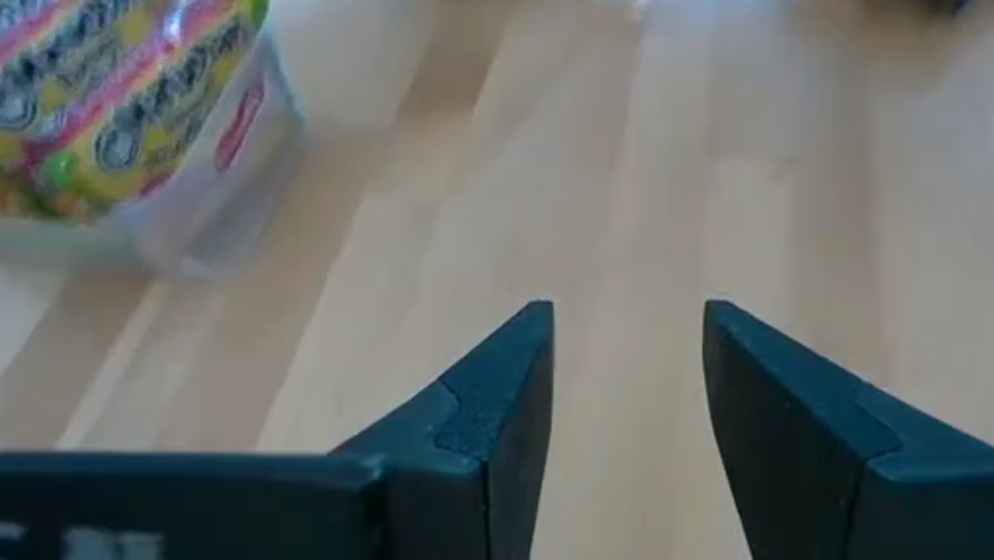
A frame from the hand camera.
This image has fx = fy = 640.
Q1. In 3D, how far are the fingertips from the yellow-green tub at [112, 89]? Report lengths in centimeters. Spell it out.
A1. twenty-six centimetres

